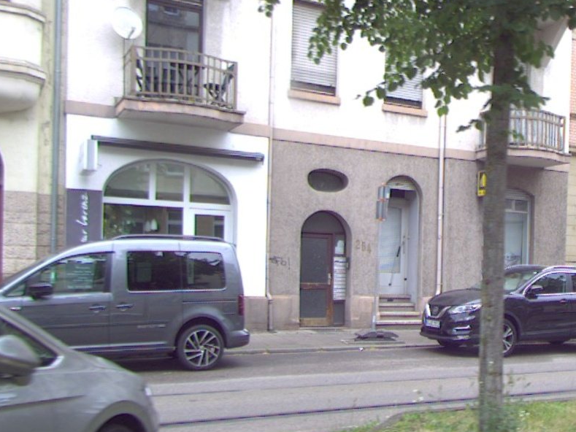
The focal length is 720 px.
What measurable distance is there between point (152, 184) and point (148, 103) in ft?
7.32

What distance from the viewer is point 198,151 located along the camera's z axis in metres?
14.8

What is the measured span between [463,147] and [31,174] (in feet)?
30.2

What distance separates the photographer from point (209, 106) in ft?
45.1

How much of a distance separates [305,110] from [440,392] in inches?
351

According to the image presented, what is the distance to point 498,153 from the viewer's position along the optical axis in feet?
14.4

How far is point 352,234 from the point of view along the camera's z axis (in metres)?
16.1

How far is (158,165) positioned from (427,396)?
351 inches

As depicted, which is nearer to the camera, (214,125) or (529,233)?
(214,125)

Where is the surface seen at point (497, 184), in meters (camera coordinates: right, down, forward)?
(1.31, -0.20, 4.39)

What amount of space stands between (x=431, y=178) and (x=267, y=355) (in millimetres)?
7429

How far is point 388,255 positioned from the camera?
17341mm

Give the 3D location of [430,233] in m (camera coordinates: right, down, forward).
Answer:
(3.35, 0.38, 16.76)

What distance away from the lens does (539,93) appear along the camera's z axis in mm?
3830

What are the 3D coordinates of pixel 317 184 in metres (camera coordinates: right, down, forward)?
(0.68, -0.68, 16.23)

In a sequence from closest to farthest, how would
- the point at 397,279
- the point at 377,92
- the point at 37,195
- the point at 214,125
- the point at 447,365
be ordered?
the point at 377,92
the point at 447,365
the point at 37,195
the point at 214,125
the point at 397,279

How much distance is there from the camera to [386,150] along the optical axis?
16.5 metres

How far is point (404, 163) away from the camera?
655 inches

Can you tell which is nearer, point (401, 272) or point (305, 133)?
point (305, 133)

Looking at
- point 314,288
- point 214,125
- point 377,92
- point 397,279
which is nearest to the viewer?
point 377,92

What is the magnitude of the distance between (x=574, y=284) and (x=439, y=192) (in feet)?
15.4

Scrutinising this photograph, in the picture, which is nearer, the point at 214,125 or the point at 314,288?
the point at 214,125

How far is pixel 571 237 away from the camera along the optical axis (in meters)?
18.3
